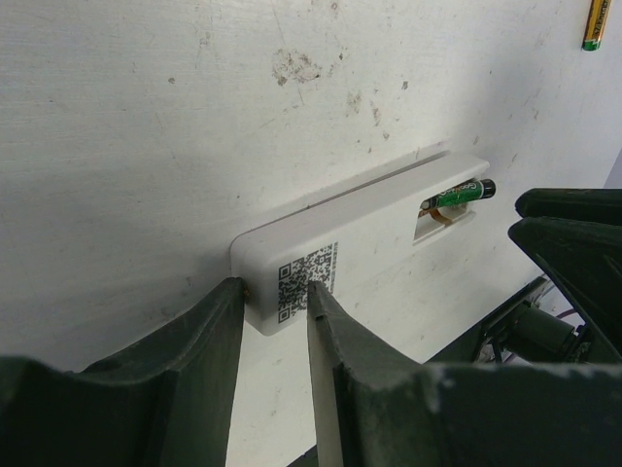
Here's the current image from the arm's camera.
> Which would the camera see as farther away: pixel column 10, row 290 or pixel column 123, row 298?
[A] pixel column 10, row 290 [B] pixel column 123, row 298
B
> Who is nearer to the camera, pixel column 377, row 334 or pixel column 573, row 118?
[A] pixel column 377, row 334 [B] pixel column 573, row 118
A
> Along the viewing direction, how far away is pixel column 482, row 155?
[A] 0.484 m [B] 0.272 m
B
> Give the depth of pixel column 201, row 228 relative to the camera.
[A] 0.244 m [B] 0.439 m [C] 0.135 m [D] 0.790 m
C
